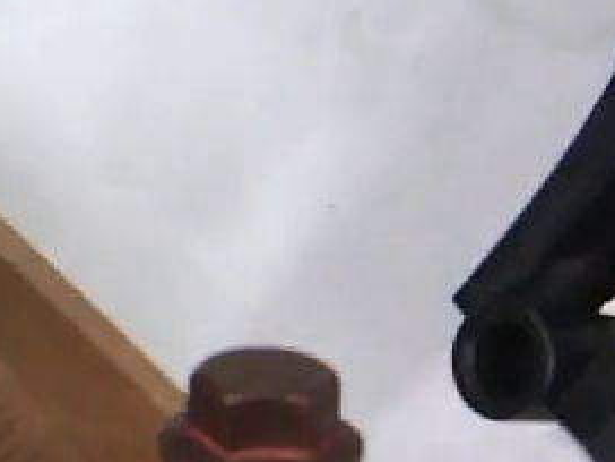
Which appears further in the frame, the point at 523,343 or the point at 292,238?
the point at 292,238

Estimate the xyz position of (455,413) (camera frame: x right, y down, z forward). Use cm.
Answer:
(3.7, 4.5, 27.8)

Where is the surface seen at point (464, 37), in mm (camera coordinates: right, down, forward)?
(45, -55, 325)

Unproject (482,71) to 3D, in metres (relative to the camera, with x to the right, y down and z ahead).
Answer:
(0.050, -0.045, 0.323)

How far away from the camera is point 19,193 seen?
10.14 inches

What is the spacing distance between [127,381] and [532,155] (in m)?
0.154

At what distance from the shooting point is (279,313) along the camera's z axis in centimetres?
27.1

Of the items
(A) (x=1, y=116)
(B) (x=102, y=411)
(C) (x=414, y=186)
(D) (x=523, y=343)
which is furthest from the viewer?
(C) (x=414, y=186)

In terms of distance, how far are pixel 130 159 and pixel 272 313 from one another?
51mm

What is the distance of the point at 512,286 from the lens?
158mm

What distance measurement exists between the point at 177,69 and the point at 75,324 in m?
0.096

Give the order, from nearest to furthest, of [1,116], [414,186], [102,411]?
[102,411] → [1,116] → [414,186]

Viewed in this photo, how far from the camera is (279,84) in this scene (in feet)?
0.971

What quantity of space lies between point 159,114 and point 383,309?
75 millimetres

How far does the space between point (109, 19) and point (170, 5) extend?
0.058 feet

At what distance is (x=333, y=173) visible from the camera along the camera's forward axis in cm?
29.2

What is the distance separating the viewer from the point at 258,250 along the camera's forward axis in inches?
10.84

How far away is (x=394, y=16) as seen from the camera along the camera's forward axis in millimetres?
319

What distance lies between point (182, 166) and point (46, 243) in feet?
0.133

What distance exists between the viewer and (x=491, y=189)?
30.9 centimetres

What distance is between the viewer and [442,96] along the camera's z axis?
315mm

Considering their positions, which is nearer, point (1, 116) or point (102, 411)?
point (102, 411)

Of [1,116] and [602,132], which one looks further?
[1,116]
